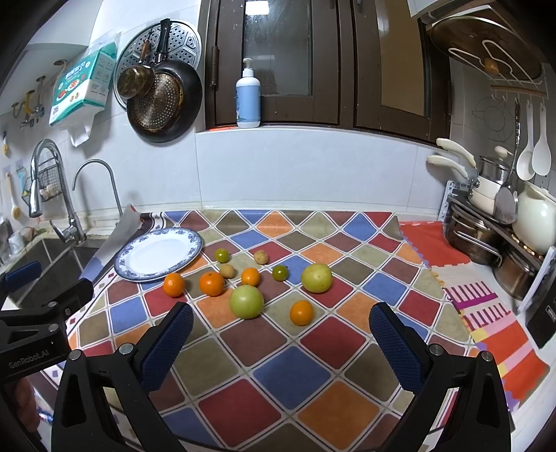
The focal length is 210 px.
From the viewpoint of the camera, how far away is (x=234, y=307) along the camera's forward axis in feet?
0.921

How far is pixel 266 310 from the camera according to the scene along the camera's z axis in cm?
30.7

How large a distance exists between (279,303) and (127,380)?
0.285m

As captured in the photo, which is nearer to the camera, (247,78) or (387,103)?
(247,78)

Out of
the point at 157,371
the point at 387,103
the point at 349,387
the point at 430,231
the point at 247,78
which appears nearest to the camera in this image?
the point at 157,371

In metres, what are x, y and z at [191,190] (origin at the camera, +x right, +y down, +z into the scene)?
(-0.240, -0.130, 0.530)

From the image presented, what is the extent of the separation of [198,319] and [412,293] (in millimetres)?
361

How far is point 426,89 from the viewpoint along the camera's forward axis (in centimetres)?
42.3

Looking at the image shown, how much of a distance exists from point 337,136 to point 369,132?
0.124m

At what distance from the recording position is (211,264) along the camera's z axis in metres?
0.401

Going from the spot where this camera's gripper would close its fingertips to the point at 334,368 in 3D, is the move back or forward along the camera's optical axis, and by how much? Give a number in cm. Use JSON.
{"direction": "forward", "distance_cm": 9.1}

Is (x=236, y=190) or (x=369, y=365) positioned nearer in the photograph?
(x=369, y=365)

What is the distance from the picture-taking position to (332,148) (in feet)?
1.560

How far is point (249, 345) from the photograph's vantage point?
25.1cm

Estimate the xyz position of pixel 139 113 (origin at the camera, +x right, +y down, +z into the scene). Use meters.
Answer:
(-0.352, -0.311, 0.374)

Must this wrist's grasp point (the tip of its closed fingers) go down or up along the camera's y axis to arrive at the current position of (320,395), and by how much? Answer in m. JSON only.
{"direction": "down", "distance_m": 0.137}

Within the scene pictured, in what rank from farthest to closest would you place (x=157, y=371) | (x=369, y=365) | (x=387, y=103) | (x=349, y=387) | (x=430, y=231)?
(x=430, y=231)
(x=387, y=103)
(x=369, y=365)
(x=349, y=387)
(x=157, y=371)

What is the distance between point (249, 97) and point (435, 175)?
55.4 cm

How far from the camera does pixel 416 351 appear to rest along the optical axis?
0.062 m

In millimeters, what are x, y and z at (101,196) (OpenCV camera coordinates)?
(-611, -143, 525)

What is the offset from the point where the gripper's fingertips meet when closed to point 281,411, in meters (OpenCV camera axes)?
(-0.001, 0.146, 0.043)

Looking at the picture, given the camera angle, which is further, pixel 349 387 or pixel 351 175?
pixel 351 175

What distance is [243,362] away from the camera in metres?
0.229

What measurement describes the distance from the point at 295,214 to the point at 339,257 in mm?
163

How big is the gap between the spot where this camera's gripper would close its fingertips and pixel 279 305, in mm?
197

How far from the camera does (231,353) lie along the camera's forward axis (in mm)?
238

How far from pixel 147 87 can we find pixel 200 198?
338mm
